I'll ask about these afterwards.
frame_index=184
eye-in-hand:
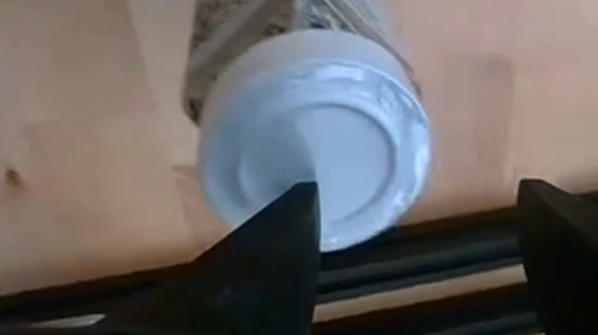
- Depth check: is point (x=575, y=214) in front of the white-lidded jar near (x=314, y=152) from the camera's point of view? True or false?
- true
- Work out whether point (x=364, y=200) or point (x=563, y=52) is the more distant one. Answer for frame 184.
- point (x=563, y=52)
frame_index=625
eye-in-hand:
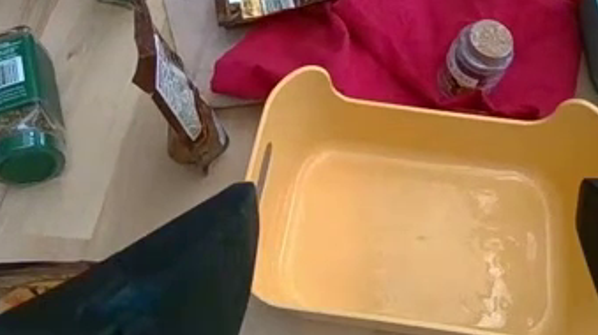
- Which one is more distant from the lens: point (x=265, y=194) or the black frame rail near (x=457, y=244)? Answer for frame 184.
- The black frame rail near (x=457, y=244) is more distant.
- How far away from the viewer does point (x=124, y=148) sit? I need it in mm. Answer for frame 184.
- It's roughly 229 mm from the lens.
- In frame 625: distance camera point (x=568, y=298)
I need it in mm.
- Somewhere near 340 mm.
